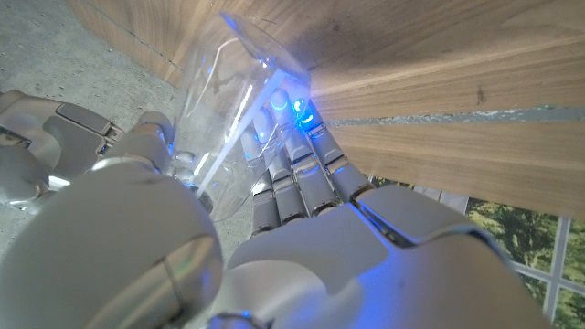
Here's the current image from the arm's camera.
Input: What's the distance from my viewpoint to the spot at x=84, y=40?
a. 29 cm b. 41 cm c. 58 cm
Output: c.
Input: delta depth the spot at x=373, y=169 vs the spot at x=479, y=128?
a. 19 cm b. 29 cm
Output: b.
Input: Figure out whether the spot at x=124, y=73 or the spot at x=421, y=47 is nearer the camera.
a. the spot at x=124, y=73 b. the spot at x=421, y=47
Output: b.
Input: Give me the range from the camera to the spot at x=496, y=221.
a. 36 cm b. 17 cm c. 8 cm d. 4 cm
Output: a.
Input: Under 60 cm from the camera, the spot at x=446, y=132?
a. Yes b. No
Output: a.
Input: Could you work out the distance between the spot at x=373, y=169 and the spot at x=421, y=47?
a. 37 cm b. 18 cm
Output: a.
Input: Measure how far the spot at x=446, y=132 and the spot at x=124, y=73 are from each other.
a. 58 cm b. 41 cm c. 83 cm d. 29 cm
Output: c.
